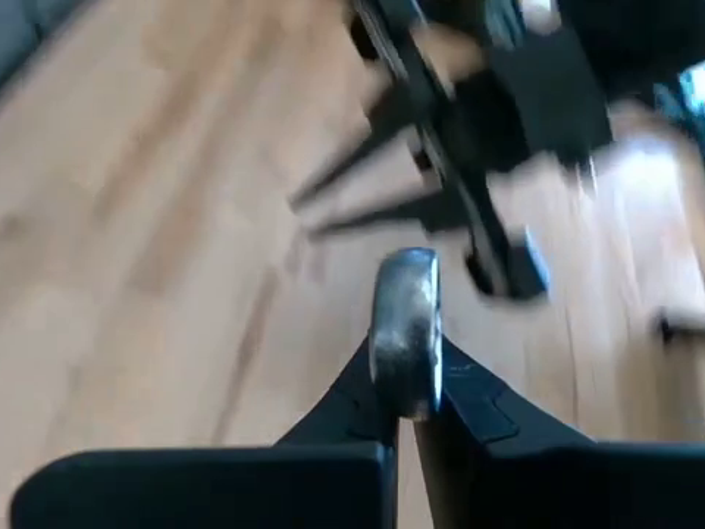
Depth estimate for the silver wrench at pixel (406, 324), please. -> approximately 6.9 centimeters
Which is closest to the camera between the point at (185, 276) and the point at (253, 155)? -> the point at (185, 276)
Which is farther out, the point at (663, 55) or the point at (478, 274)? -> the point at (478, 274)
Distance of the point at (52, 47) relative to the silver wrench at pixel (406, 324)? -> approximately 46.9 centimeters
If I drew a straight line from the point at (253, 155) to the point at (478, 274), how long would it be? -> approximately 22.8 centimeters
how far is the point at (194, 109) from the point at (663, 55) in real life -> approximately 35.0 centimeters
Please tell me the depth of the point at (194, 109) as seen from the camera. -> approximately 41.7 centimeters
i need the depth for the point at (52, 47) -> approximately 40.6 centimeters
